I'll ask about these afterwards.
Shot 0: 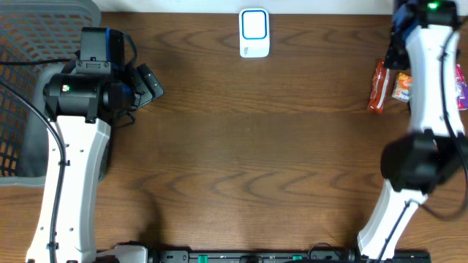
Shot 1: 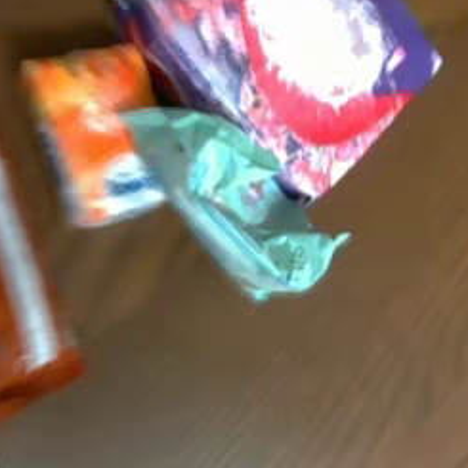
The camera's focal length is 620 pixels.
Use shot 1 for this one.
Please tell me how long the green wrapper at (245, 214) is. 0.113 metres.
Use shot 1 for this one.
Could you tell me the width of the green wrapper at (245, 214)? 0.049 metres.
